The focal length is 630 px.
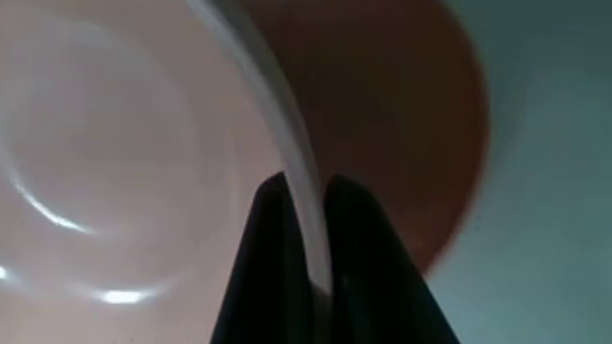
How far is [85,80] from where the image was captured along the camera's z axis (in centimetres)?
15.0

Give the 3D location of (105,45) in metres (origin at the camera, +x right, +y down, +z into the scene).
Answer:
(-0.046, -0.029, 0.145)

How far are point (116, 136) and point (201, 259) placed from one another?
0.037m

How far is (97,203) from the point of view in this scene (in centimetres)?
16.1

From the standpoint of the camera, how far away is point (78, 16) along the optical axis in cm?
14.1

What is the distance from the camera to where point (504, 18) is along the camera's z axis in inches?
7.46

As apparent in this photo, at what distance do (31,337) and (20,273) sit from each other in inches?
0.69

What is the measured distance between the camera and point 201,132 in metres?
0.146

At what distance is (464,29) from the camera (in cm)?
19.3

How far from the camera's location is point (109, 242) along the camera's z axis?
163 mm

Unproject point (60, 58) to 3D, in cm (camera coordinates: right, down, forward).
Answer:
(-5.8, -2.6, 14.9)

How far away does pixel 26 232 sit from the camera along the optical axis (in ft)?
0.540

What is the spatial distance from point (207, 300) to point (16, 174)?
0.060 meters

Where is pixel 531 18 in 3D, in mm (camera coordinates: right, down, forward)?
(65, -43, 186)

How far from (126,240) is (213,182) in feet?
0.105

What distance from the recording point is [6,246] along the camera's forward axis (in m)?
0.165
